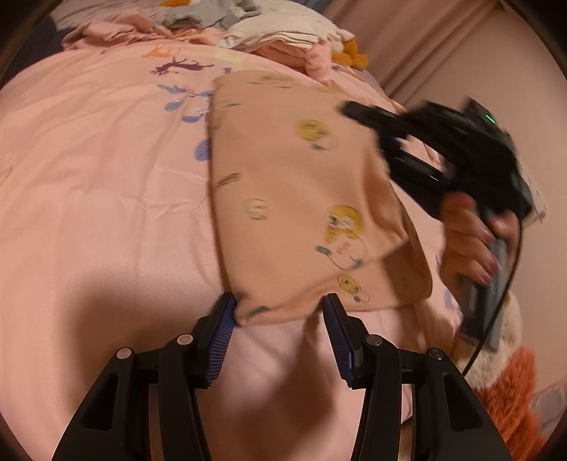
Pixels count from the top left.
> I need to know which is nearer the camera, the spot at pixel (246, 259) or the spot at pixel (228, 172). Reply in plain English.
Of the spot at pixel (228, 172) and the spot at pixel (246, 259), the one nearer the lens is the spot at pixel (246, 259).
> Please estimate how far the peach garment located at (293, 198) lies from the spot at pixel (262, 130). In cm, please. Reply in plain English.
From the peach garment located at (293, 198) to the spot at pixel (262, 130) it is 6.6 cm.
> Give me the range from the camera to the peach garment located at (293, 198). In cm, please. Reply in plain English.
The camera sees the peach garment located at (293, 198) at a depth of 13.2 cm.
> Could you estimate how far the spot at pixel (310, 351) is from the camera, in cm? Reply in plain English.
Measured from the camera, the spot at pixel (310, 351) is 11.6 cm away.
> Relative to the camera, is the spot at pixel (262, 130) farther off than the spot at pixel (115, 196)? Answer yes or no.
yes
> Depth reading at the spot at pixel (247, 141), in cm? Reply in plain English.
From the viewpoint of this photo, the spot at pixel (247, 141) is 14.5 cm away.
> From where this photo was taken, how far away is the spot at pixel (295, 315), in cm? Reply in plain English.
The photo places the spot at pixel (295, 315) at a depth of 11.5 cm.
